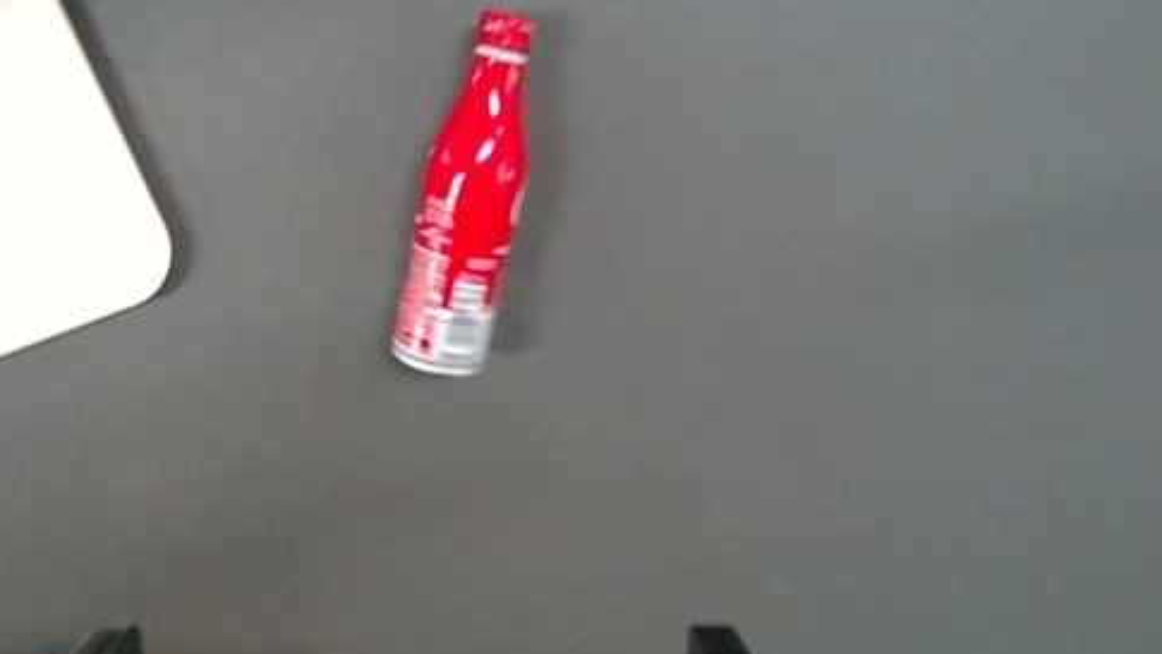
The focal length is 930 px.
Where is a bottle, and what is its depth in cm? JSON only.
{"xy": [477, 164], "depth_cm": 46.3}
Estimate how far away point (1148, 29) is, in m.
0.474
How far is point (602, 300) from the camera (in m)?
0.524
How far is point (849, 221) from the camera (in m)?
0.507
